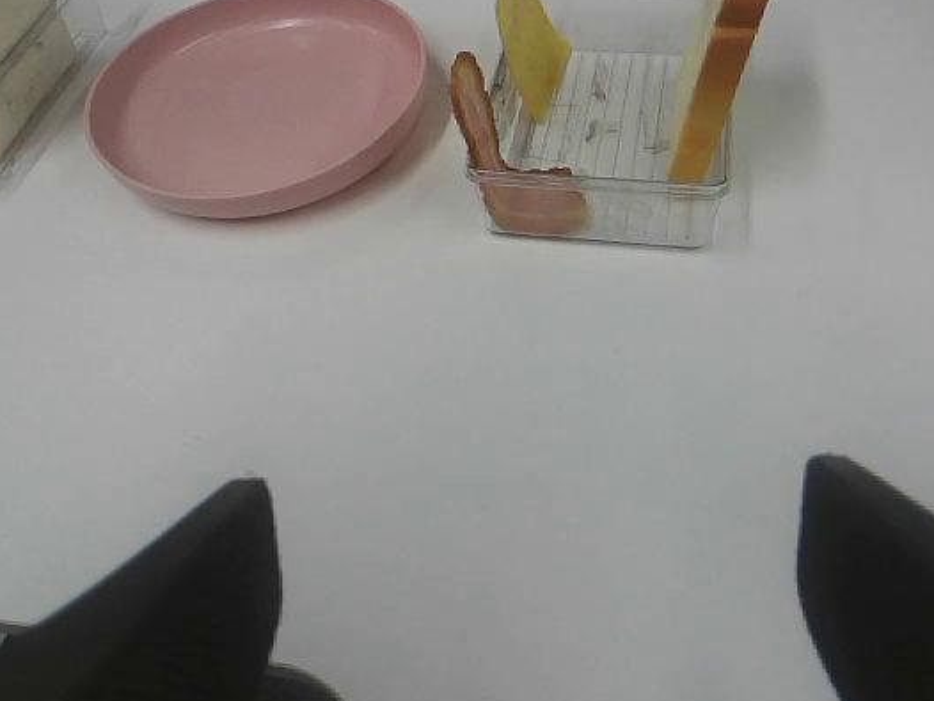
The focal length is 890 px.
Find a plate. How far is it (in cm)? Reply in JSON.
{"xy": [261, 98], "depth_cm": 56.4}
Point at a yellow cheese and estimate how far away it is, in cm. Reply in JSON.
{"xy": [537, 50], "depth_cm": 54.2}
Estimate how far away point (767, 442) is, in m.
0.390
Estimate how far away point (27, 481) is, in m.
0.404
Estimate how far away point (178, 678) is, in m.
0.089
